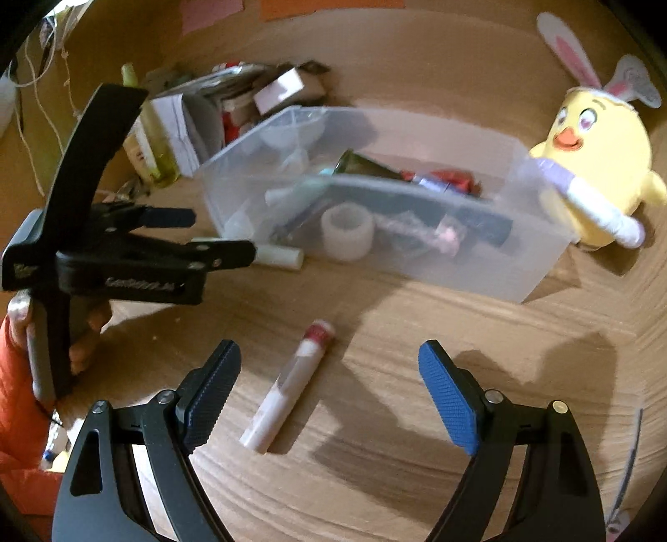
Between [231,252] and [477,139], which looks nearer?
[231,252]

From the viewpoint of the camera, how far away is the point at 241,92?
25.9 centimetres

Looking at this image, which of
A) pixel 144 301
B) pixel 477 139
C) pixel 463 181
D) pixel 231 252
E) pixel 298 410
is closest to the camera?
pixel 144 301

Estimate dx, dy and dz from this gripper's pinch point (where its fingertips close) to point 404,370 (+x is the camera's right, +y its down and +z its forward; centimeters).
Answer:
(4.3, 1.7, 0.8)

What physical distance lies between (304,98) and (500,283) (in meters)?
0.32

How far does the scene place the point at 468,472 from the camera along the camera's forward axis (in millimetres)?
42

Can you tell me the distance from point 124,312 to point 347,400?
206 millimetres

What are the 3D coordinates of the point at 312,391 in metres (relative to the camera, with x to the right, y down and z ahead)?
(-0.010, 0.064, 0.134)

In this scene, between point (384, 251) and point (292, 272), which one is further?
point (292, 272)

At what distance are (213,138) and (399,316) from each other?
0.32 m

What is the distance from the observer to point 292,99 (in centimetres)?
27.0

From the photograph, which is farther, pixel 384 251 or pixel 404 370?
pixel 384 251

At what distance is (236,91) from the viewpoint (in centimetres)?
25.2

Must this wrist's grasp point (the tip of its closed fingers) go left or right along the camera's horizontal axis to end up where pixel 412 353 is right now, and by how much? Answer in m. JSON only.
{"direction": "right", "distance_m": 0.048}

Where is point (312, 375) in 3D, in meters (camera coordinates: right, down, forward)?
(-0.010, 0.057, 0.140)

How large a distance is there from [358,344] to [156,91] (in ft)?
1.60

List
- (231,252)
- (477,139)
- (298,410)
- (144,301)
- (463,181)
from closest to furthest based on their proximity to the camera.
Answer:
(144,301) → (298,410) → (231,252) → (463,181) → (477,139)

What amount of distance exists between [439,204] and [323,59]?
12.26 inches

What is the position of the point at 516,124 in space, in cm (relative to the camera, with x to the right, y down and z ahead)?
(24.6, -20.0, 22.5)

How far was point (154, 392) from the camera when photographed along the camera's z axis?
13.3 cm

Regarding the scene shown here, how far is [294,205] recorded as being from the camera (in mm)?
158

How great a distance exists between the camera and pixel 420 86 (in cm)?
25.1

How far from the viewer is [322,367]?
0.14 metres

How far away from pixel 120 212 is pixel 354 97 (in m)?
0.32

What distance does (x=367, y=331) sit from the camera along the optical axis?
15.6cm

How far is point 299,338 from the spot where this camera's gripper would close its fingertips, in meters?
0.03

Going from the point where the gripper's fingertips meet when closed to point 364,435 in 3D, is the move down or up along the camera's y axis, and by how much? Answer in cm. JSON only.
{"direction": "down", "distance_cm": 4.6}
